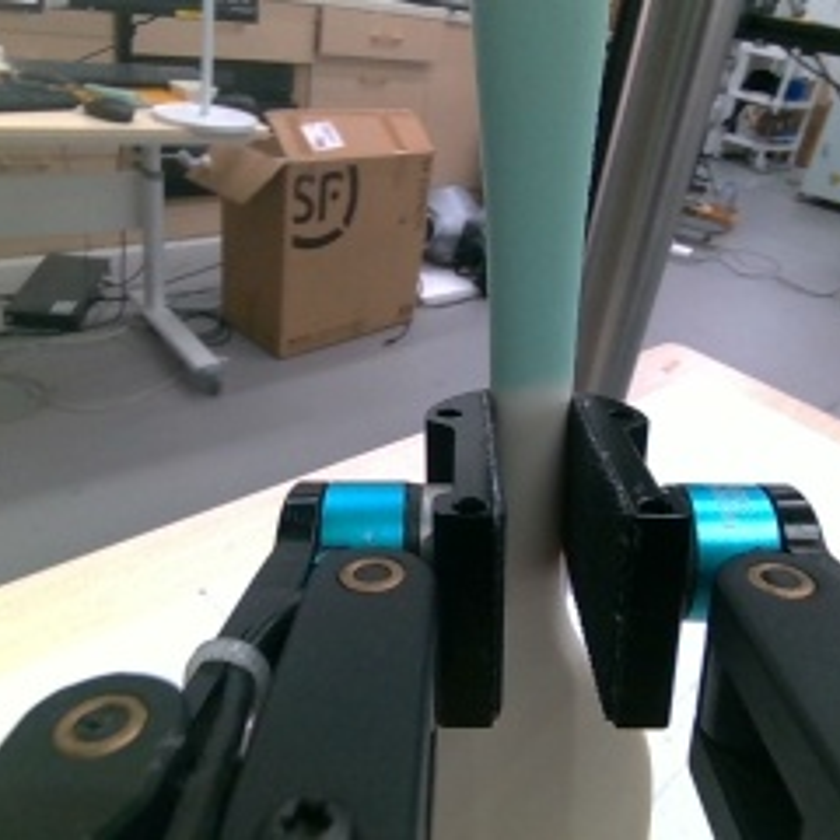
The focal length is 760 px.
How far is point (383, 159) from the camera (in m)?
2.04
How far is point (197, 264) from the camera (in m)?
2.58
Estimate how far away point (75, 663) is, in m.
0.40
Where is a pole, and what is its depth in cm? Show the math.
Position in the image: (652, 173)
Endpoints: (604, 180), (681, 202)
Size in pixels = sqrt((681 - 604)^2 + (202 - 180)^2) = 80 px
Physical size: about 1.8 cm
Depth = focal length * physical size / size in pixels = 760 * 1.8 / 80 = 17.1 cm
